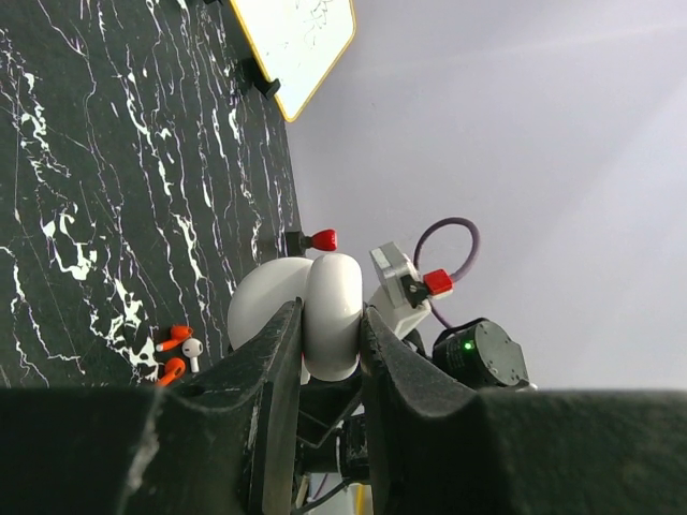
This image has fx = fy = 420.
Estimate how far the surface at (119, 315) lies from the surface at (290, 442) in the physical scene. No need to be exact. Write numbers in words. twenty-one centimetres
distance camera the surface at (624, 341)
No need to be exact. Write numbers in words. seventy-six centimetres
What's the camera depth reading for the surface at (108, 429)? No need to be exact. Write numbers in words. three centimetres
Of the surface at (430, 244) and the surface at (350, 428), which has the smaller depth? the surface at (350, 428)
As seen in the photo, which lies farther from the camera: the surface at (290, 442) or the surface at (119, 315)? the surface at (119, 315)
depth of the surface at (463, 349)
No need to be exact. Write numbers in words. thirty-five centimetres
